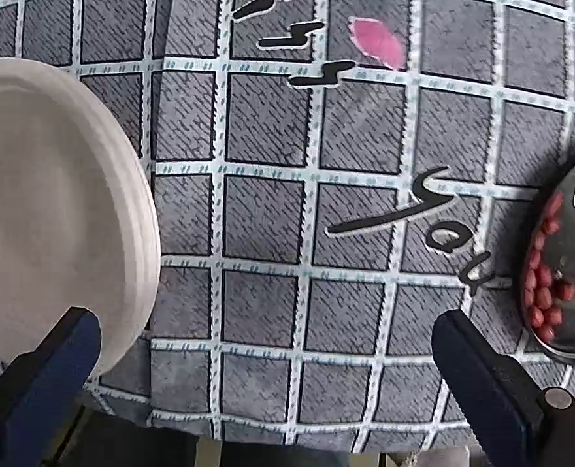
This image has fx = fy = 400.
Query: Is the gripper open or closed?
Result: Open
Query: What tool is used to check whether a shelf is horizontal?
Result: A spirit level
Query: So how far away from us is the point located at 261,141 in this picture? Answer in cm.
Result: roughly 17.1 centimeters
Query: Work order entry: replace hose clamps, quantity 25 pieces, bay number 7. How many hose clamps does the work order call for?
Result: 25 pieces
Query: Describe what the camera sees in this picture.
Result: A grey cloth with a pale grid pattern, dark lettering and a pink shape covers the surface. A pale round dish sits at the left edge, and a dark dish holding small reddish pieces is at the right edge. Two dark gripper fingers reach in from the lower corners.
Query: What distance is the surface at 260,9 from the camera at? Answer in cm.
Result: roughly 15.3 centimeters
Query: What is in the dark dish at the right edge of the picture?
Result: Small reddish, bean-like pieces
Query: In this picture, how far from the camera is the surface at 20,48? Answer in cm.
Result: roughly 16.4 centimeters
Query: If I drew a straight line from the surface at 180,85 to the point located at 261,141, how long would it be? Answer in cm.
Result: roughly 4.4 centimeters
